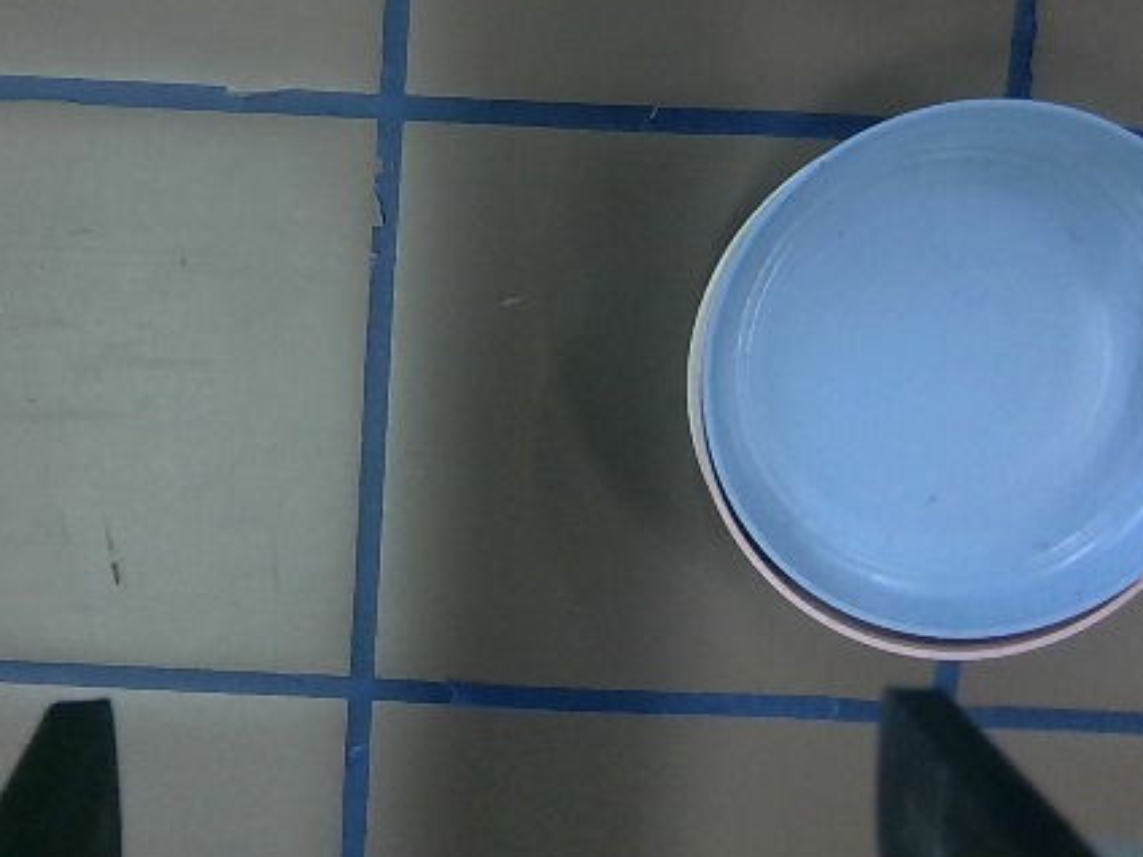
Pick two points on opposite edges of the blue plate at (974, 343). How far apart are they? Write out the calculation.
Real span: about 20.3 cm
Edge pixels: (974, 103), (974, 637)
Span in the image = 637 - 103 = 534 px
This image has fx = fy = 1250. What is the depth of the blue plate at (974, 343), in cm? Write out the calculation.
Depth = focal length * real span / span in the image = 1250 * 20.3 / 534 = 47.5 cm
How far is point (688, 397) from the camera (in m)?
0.47
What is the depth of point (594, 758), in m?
0.53
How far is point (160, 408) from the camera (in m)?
0.51
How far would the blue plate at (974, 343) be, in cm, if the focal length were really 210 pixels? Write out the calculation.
Depth = focal length * real span / span in the image = 210 * 20.3 / 534 = 8.0 cm
